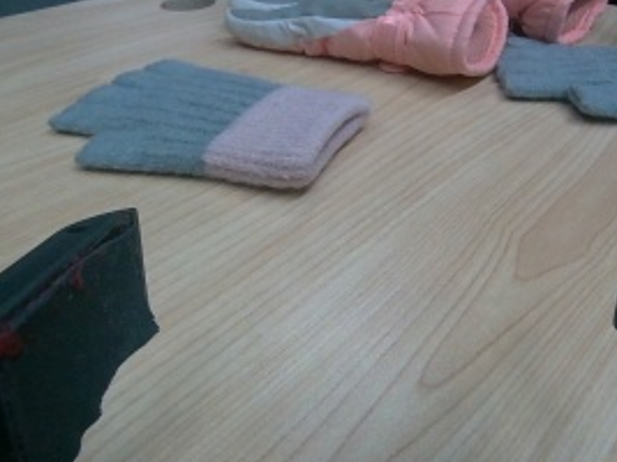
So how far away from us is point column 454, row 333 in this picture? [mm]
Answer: The depth is 158 mm.
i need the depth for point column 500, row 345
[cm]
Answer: Close to 15.4 cm.
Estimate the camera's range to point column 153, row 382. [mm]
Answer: Around 150 mm.
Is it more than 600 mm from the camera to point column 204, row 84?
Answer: no
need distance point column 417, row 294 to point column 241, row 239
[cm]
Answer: 7.1 cm or so.
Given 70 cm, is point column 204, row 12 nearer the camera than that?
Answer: yes
